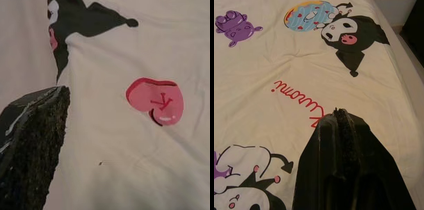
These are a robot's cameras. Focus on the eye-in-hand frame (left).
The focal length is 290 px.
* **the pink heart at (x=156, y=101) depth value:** 0.348 meters.
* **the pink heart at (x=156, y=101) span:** 0.072 meters.
